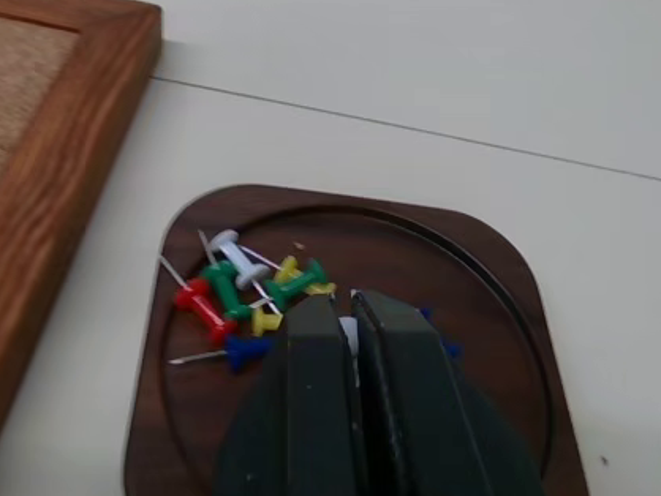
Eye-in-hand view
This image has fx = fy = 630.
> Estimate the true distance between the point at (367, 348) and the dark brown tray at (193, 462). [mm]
approximately 52 mm
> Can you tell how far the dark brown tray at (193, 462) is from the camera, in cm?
approximately 11.3 cm
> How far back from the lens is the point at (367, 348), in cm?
approximately 8.0 cm
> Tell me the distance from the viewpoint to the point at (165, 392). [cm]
approximately 11.9 cm
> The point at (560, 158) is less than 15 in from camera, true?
yes
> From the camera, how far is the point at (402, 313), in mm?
approximately 87 mm
